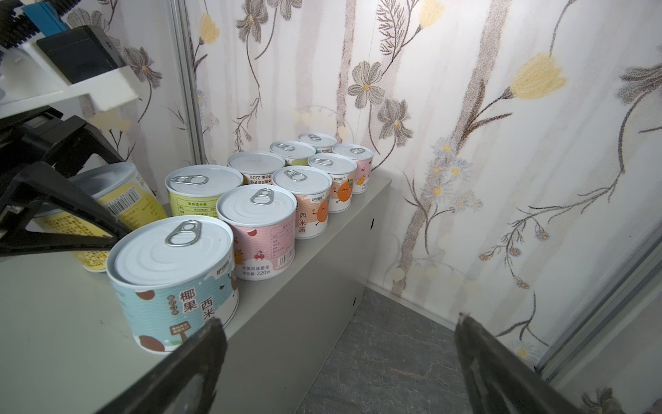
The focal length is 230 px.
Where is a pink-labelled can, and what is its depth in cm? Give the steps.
Position in the image: (256, 207)
Opposite edges: (256, 184), (256, 280)
Apparent size = 280 - 184 = 96 px
True size ≈ 9.6 cm
Distance from the camera = focal length × true size / apparent size = 230 × 9.6 / 96 = 23.0 cm
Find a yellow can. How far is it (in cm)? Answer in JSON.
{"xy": [113, 184], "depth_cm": 19.8}
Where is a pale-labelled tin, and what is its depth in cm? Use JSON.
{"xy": [171, 263], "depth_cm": 15.6}
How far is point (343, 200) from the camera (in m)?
0.350
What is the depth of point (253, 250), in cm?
21.3
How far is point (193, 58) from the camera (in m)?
0.751
